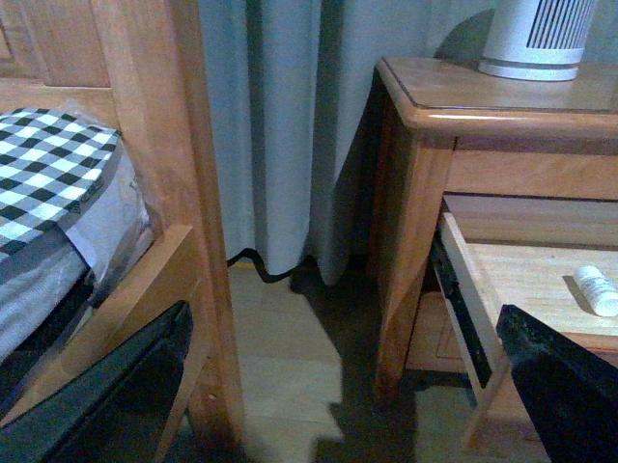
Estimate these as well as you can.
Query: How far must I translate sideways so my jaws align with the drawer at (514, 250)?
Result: Best guess: 8.3 inches right.
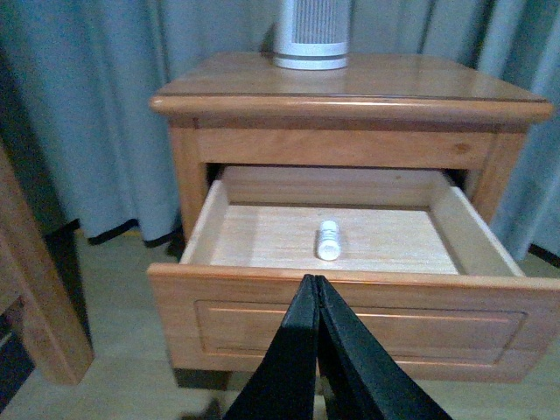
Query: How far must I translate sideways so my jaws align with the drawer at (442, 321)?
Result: Best guess: 5.5 inches right.
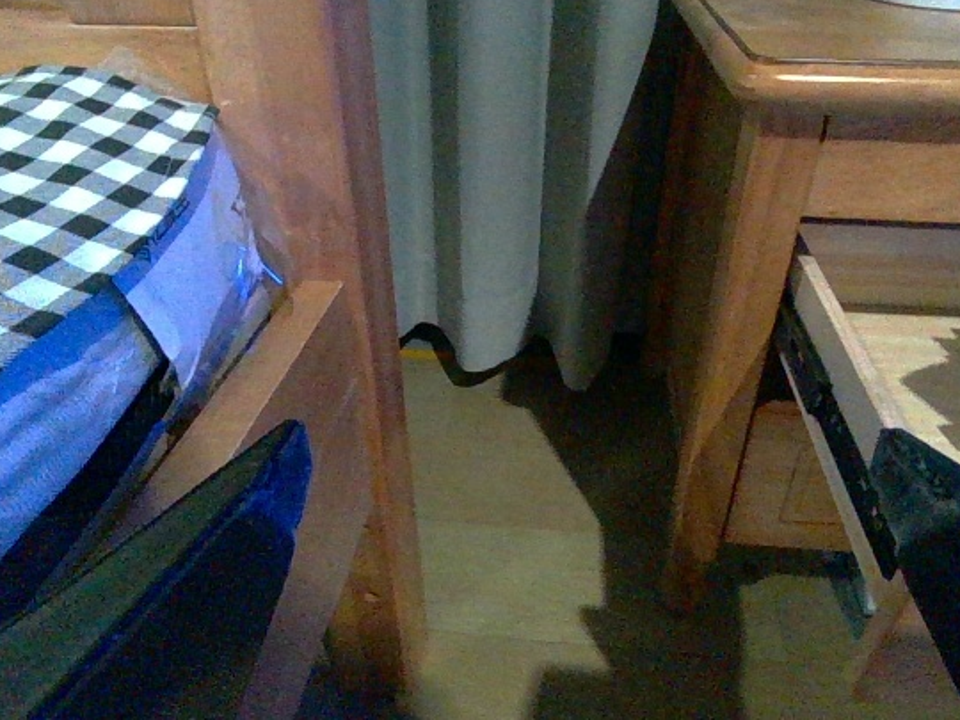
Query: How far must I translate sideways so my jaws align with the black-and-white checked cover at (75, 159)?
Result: Best guess: 6.9 inches left.
